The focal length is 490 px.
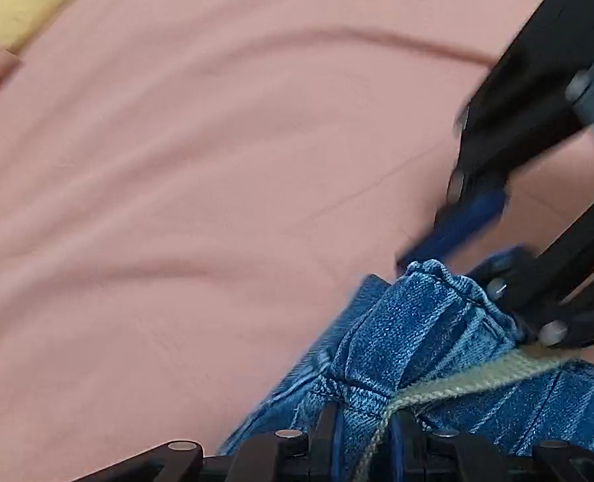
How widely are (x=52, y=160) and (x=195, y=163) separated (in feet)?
0.474

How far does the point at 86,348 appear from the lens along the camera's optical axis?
292mm

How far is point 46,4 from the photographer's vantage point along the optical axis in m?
0.463

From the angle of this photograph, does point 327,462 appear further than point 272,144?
No

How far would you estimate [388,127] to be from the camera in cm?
29.1

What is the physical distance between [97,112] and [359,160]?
0.750 feet

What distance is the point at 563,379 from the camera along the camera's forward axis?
0.446 feet

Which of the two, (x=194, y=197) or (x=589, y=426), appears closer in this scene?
(x=589, y=426)

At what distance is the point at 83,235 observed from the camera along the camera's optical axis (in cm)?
32.3

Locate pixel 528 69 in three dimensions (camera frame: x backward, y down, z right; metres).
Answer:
(-0.142, -0.059, 0.074)

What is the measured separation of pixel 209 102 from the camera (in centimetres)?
33.9

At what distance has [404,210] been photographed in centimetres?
26.6

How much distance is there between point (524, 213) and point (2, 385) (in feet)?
1.188

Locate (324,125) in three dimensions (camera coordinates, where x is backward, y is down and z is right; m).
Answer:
(-0.305, -0.074, 0.016)

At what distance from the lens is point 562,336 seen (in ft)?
0.396

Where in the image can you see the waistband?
(436,309)

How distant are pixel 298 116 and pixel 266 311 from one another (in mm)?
130

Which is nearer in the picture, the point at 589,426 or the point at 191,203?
the point at 589,426
